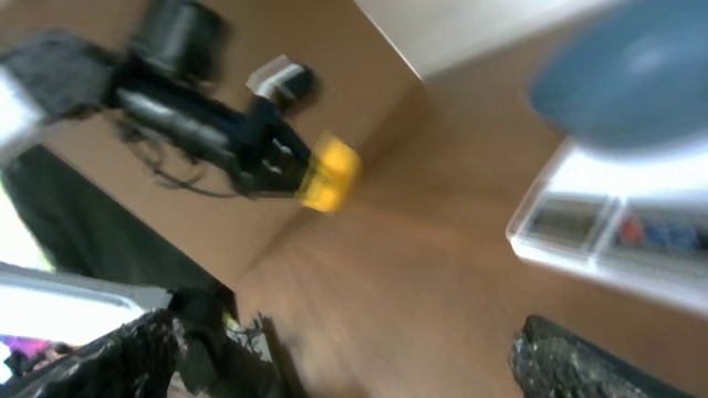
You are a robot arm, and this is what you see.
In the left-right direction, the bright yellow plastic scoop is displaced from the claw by 1.4 cm to the left.
